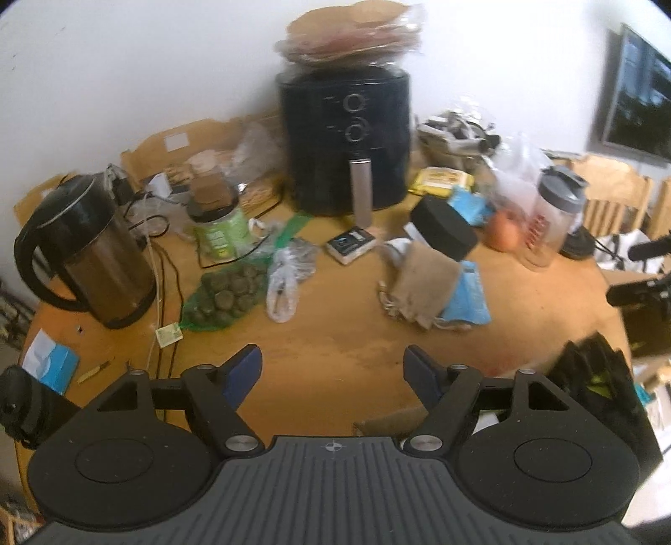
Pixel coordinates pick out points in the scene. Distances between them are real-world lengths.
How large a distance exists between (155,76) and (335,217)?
65.4cm

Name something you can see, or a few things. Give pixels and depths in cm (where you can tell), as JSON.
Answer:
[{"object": "tan drawstring pouch", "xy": [423, 289], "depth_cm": 44.7}, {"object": "cardboard box", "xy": [386, 424], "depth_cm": 20.3}, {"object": "blue packet", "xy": [467, 300], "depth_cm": 44.0}, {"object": "green net bag", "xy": [222, 298]}]

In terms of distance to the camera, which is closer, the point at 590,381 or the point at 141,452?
the point at 141,452

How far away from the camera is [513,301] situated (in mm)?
447

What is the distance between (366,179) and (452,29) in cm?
60.2

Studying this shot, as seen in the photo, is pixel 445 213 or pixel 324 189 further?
pixel 324 189

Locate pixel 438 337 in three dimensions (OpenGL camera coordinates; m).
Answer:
(0.150, -0.084, -0.420)

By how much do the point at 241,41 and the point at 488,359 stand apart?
88.0 centimetres

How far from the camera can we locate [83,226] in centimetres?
34.2

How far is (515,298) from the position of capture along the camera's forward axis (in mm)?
449

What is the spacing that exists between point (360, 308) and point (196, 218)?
0.997 feet

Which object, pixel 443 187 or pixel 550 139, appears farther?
pixel 550 139

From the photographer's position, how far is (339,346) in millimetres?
424

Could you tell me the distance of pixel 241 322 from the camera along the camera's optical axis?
0.46m

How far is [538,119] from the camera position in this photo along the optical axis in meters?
0.81

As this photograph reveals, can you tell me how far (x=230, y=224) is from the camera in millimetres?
500

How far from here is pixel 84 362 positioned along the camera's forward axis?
415 millimetres

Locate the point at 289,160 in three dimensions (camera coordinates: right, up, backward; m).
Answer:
(-0.081, 0.219, -0.553)
